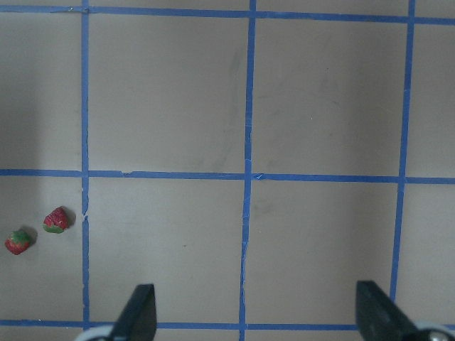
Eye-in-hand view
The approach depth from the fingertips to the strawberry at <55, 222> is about 12 inches.
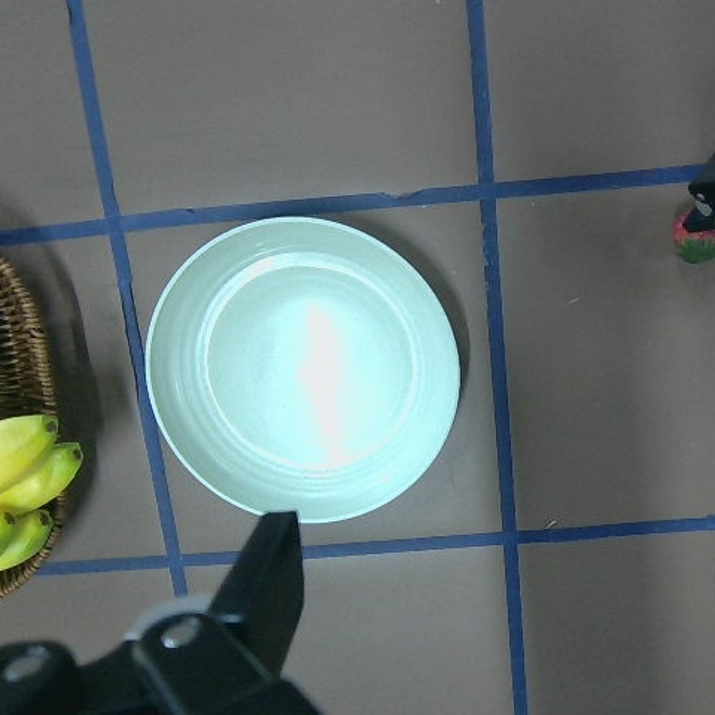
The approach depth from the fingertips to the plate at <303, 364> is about 12 inches.
